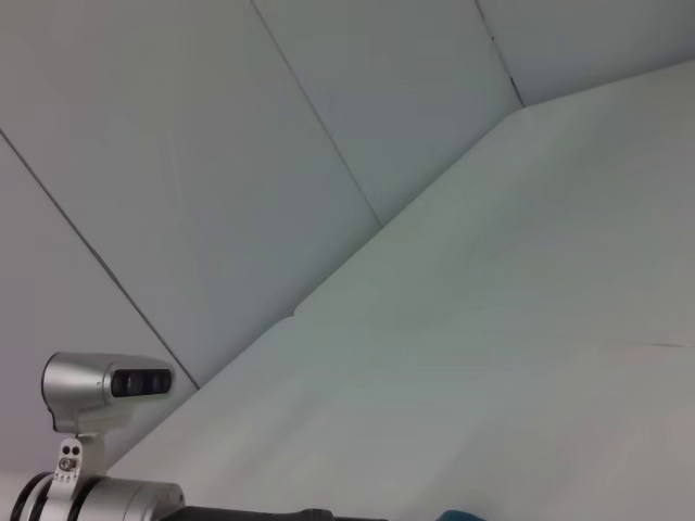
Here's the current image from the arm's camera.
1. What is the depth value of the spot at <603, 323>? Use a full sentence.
The camera depth at the spot at <603, 323> is 52.4 cm.
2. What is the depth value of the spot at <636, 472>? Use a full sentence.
The camera depth at the spot at <636, 472> is 38.6 cm.
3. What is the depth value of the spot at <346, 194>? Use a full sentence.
The camera depth at the spot at <346, 194> is 101.4 cm.
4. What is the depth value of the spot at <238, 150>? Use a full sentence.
The camera depth at the spot at <238, 150> is 91.5 cm.
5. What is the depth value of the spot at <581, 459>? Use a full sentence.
The camera depth at the spot at <581, 459> is 41.7 cm.
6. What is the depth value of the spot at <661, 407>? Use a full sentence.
The camera depth at the spot at <661, 407> is 41.8 cm.
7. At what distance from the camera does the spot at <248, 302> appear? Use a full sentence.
Along the camera's viewing axis, the spot at <248, 302> is 92.8 cm out.
